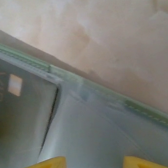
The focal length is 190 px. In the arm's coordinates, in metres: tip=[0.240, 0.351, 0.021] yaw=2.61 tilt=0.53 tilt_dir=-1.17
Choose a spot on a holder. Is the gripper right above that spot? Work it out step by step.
Holder: pixel (143, 115)
Where the gripper would land: (99, 160)
Gap right in the picture ≈ 0.021 m
Gap up in the picture ≈ 0.025 m
Picture right, in the arm's axes = (cos(yaw), sin(yaw)) = (cos(2.61), sin(2.61)) = (-0.862, 0.507)
Picture up, in the arm's axes = (-sin(yaw), cos(yaw)) = (-0.507, -0.862)
Move = gap right × picture right + gap up × picture up = 0.021 × (-0.862, 0.507) + 0.025 × (-0.507, -0.862) = (-0.031, -0.011) m
Target = tip + move = (0.240, 0.351) + (-0.031, -0.011) = (0.209, 0.340) m
Length of the move = √((-0.031)² + (-0.011)²) = 0.033 m
Lined up (within 0.02 m)? 0.033 ≥ 0.02, so no
